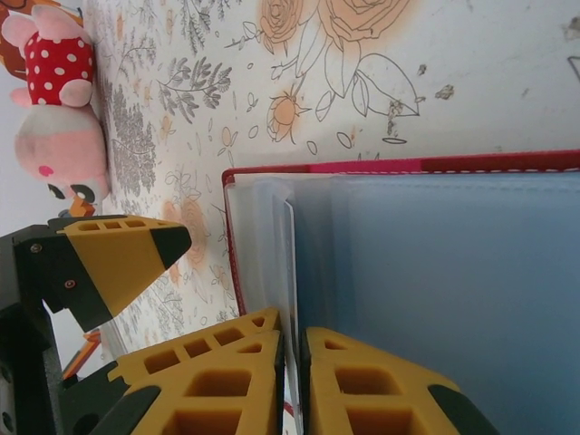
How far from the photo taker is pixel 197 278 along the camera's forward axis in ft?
0.754

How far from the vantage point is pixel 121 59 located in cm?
31.6

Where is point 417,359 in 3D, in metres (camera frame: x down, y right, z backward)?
(0.039, 0.035, -0.097)

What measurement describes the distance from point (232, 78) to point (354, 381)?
0.140m

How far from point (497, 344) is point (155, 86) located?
0.839 feet

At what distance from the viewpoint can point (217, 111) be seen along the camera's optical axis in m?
0.179

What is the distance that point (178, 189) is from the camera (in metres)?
0.237

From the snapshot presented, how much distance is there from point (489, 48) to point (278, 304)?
0.113 m

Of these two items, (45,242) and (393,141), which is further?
(45,242)

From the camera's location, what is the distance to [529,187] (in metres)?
0.071

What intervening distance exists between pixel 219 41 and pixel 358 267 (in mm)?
128

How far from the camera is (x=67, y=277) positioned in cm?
18.0

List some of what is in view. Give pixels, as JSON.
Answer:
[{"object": "thin pale sheet", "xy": [289, 263]}]

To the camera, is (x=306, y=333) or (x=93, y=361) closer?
(x=306, y=333)

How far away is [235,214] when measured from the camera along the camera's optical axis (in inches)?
6.90

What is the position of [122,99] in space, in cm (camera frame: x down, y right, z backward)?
(-11.0, -15.7, -33.1)

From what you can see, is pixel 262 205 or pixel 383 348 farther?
pixel 262 205

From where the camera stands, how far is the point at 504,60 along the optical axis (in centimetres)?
7.3
